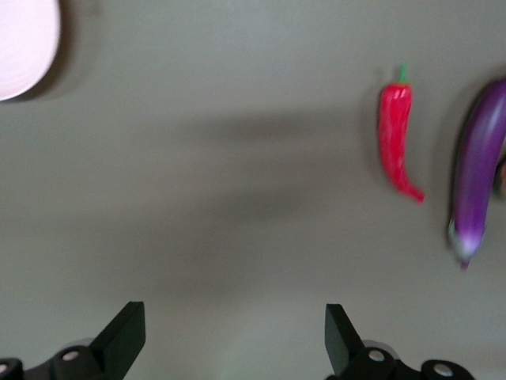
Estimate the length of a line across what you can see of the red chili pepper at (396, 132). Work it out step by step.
Actual span ≈ 14.0 cm
Opposite edges: (391, 83), (404, 194)
Span in pixels = √((404 − 391)² + (194 − 83)²) = 112 px
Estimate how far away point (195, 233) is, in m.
0.421
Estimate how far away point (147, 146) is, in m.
0.375
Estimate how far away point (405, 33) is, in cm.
32.8
